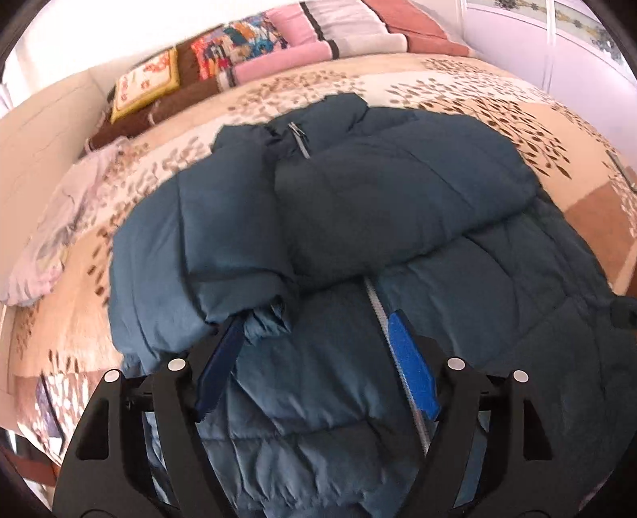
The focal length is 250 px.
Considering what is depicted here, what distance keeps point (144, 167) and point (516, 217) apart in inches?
27.68

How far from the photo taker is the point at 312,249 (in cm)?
18.9

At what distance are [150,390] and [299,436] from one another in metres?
0.097

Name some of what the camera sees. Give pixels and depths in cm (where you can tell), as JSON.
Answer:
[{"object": "pale lilac garment", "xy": [50, 235]}, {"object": "dark teal puffer jacket", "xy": [400, 222], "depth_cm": 19.3}]

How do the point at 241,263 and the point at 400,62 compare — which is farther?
the point at 400,62

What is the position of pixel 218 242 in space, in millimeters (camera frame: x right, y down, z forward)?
(-58, -10, 135)

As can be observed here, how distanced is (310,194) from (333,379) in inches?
6.22

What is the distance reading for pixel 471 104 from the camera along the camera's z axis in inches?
14.69

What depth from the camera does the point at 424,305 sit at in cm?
16.0

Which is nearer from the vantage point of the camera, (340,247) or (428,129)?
(340,247)

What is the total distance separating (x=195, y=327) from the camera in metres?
0.121

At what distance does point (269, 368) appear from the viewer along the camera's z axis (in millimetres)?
146

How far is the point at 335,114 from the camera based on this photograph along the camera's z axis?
0.331 m

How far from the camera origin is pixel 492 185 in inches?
7.71

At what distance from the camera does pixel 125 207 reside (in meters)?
0.373

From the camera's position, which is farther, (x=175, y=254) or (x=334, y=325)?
(x=334, y=325)

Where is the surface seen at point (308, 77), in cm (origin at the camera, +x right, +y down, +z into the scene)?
(-2.8, -53.4, 58.4)

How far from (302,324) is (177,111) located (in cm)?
95.6
